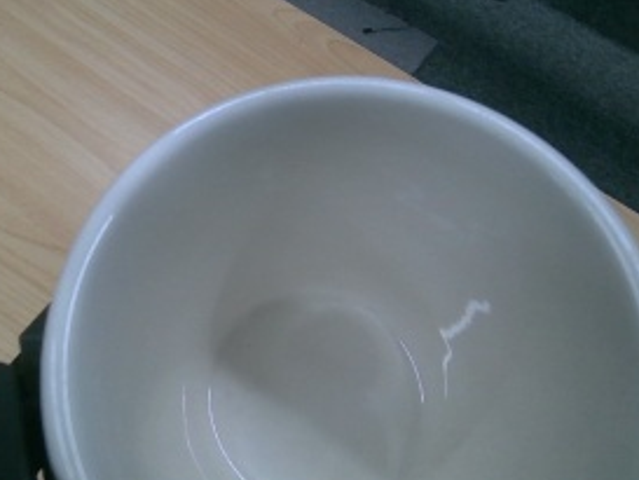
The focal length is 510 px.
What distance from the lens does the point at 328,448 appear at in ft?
0.361

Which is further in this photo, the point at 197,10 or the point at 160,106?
the point at 197,10

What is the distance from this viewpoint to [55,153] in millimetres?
291

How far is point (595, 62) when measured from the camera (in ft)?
4.719

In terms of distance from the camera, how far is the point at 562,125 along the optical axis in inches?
51.88

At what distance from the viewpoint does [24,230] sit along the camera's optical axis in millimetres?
268

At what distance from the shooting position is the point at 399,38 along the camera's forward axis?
133.3 centimetres

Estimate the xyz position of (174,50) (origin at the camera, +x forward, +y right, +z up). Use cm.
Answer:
(34.1, -10.0, 13.1)

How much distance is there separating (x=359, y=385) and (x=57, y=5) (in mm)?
354

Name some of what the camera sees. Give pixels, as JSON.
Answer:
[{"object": "white cup", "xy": [368, 305]}]

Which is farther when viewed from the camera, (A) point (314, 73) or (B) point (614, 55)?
(B) point (614, 55)

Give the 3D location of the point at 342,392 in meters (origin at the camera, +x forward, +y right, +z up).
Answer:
(0.114, 0.005, -0.034)

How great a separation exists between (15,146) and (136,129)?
0.072 m

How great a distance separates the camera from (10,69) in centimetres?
30.9

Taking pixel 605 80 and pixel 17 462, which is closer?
pixel 17 462

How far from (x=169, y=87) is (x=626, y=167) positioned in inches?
50.79

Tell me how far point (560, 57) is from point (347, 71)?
1.285 meters

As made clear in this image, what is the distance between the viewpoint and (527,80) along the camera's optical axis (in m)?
1.359
